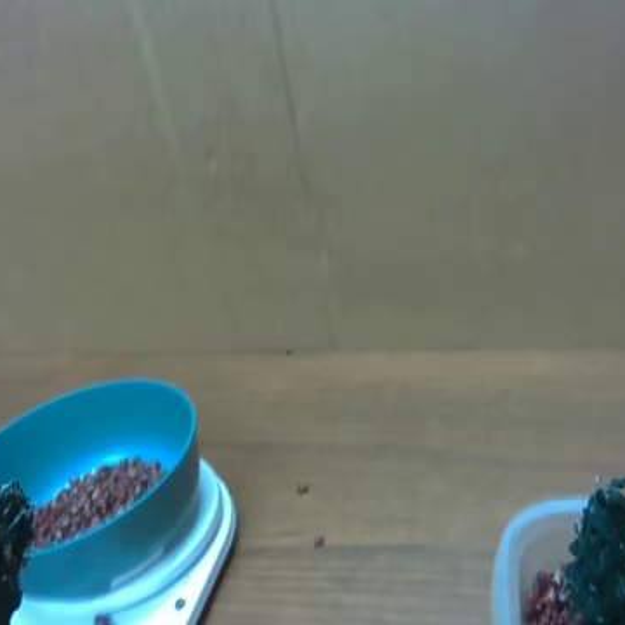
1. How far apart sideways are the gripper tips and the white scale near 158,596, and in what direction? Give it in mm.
Should be 96 mm to the left.
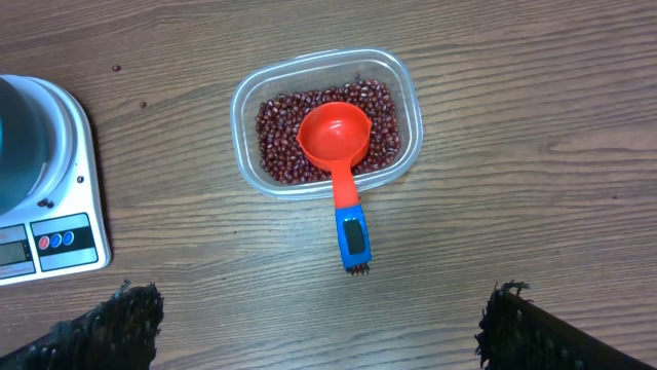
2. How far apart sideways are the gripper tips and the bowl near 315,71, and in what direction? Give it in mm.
Should be 11 mm to the left.
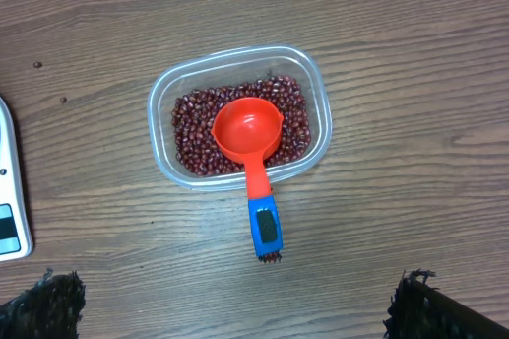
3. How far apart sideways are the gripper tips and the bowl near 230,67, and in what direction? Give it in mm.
Should be 11 mm to the left.
